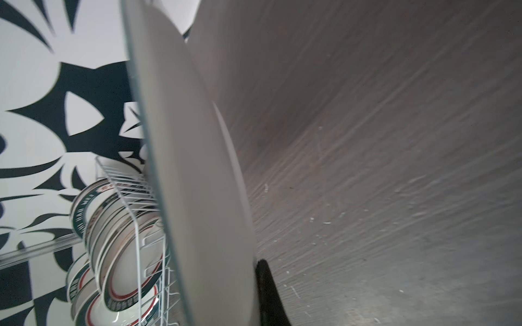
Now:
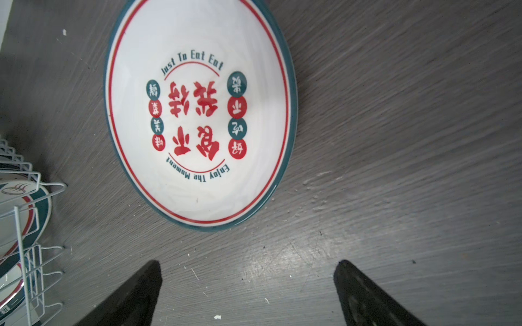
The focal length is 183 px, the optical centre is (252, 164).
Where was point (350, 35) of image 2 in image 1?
[415, 64]
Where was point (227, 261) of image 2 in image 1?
[326, 276]
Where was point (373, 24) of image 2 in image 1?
[435, 51]
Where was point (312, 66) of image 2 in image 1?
[383, 94]
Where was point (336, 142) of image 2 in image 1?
[423, 149]
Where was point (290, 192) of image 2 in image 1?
[383, 201]
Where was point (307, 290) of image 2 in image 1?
[425, 308]
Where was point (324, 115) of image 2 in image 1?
[404, 129]
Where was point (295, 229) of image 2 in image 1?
[396, 237]
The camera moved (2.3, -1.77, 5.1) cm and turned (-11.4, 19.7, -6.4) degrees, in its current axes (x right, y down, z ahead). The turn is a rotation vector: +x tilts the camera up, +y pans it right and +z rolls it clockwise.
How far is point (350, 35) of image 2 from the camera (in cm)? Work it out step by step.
Same point in image 1: (415, 64)
Lens distortion: small, but non-square pixels can throw off triangulation
Depth by eye ≈ 12.0 cm
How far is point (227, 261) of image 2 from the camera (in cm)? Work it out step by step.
Same point in image 1: (326, 276)
Lens distortion: small, but non-square pixels can throw off triangulation
Depth by eye ≈ 20.3 cm
